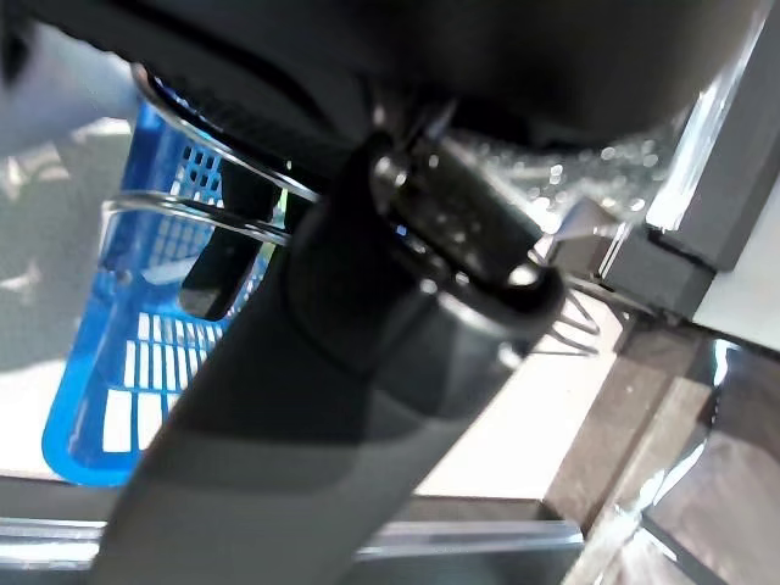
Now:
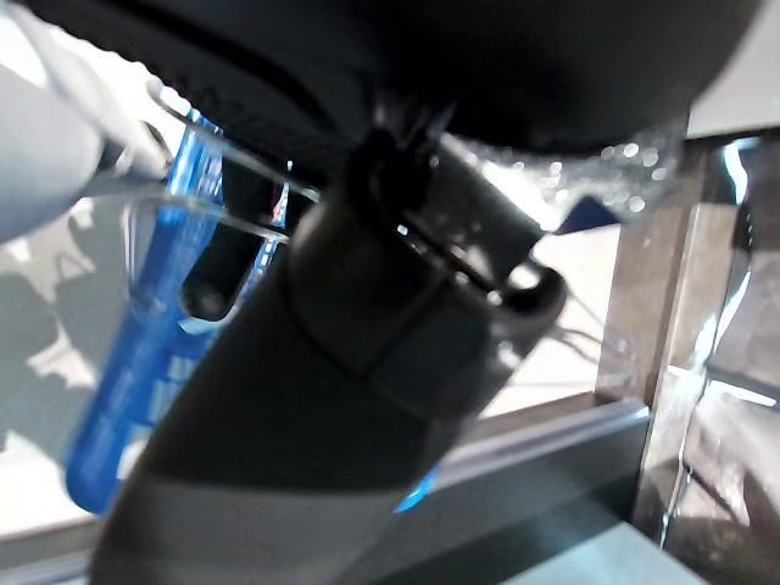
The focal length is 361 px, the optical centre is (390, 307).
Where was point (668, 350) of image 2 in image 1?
[616, 491]
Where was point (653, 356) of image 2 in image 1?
[602, 490]
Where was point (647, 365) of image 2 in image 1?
[594, 496]
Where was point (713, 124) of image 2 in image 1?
[713, 321]
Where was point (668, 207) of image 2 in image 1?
[655, 368]
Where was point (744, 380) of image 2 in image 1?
[670, 540]
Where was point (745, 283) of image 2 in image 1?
[697, 453]
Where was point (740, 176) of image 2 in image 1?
[722, 365]
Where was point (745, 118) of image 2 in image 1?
[739, 329]
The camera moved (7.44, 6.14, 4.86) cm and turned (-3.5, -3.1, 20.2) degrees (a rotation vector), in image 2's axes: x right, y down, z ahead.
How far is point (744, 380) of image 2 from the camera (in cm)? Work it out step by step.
In image 1: (670, 540)
Lens distortion: too large to triangulate
Estimated depth ≈ 66.5 cm
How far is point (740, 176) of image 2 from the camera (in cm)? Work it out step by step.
In image 1: (722, 365)
Lens distortion: too large to triangulate
Estimated depth ≈ 62.4 cm
